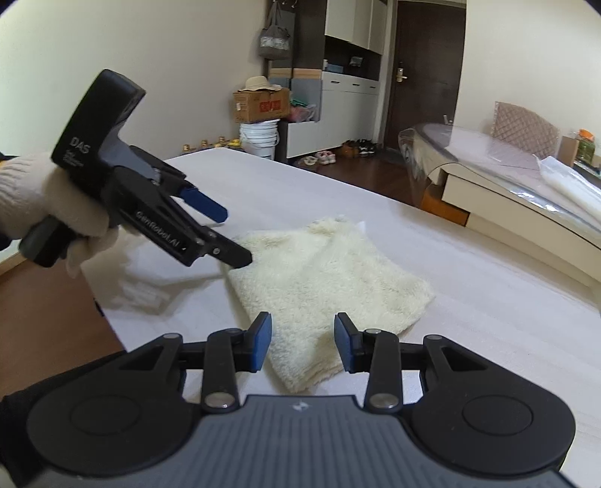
- From where the camera stands, is point <358, 143> or point <179, 219> closer? Tell me briefly.
- Looks like point <179, 219>.
- From where the camera stands, is point <368, 65> or point <469, 149> closer? Tell me briefly.
- Looks like point <469, 149>.
- From where the camera stands, is point <316, 132> or point <407, 110> closer? Tell me briefly.
- Looks like point <316, 132>.
- What's the distance to point <243, 200> from the camera position? Answer in a sentence.
- It's about 36 cm away.
